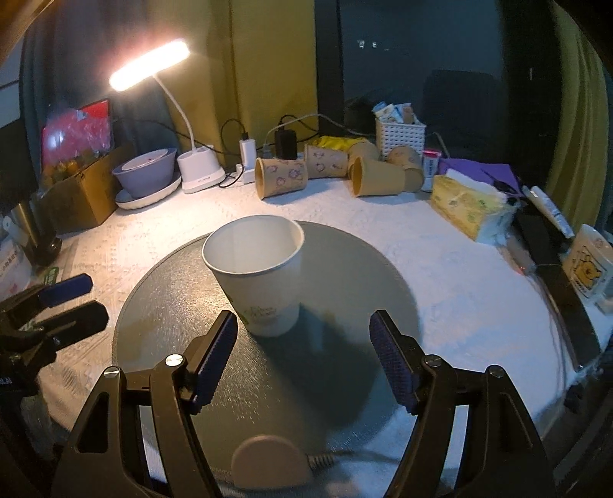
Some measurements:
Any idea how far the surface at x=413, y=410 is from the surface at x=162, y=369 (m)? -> Looks like 0.09 metres.
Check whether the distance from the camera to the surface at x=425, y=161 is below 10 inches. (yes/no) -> no
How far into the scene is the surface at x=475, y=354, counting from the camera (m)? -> Depth: 0.15 metres.
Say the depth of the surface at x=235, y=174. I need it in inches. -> I'd say 20 inches.
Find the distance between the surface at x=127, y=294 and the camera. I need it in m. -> 0.23 metres from the camera.
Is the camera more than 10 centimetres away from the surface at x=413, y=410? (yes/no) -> no
